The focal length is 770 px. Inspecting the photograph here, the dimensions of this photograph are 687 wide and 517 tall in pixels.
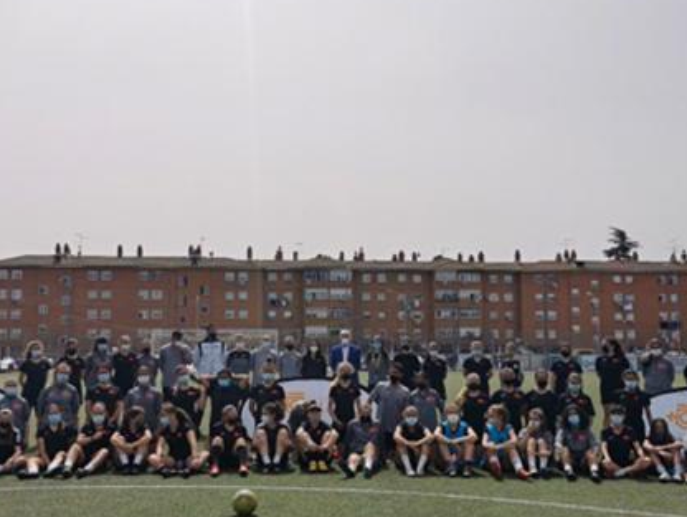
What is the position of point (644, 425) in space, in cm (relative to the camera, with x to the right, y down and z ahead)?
(495, 276, 1273)

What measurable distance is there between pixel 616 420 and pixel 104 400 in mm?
8473

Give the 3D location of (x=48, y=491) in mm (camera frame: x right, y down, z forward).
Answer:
(-4022, 3178, 10158)

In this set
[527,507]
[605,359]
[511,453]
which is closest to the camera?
[527,507]

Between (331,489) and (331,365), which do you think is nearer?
(331,489)

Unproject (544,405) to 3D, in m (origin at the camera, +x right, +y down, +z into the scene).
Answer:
(3.39, 2.50, 13.04)

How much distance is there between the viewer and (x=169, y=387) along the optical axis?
15.3 meters

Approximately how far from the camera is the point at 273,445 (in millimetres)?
12489

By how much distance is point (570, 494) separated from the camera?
407 inches

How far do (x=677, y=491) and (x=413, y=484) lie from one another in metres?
3.62

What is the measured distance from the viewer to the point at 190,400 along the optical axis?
43.8ft

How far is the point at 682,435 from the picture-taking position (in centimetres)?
1322

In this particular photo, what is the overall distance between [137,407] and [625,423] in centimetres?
811

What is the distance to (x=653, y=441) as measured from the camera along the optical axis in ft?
39.6

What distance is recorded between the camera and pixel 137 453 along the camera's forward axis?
39.2ft

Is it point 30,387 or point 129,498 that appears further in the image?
point 30,387

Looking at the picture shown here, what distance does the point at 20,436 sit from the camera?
12.7 metres

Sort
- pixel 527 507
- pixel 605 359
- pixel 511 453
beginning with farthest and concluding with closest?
pixel 605 359
pixel 511 453
pixel 527 507

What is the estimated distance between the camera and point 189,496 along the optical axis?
9.88 metres

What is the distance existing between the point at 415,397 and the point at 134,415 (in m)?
4.75

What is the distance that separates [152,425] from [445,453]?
16.7 ft

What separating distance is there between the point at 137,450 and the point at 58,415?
142 cm

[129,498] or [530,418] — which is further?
[530,418]
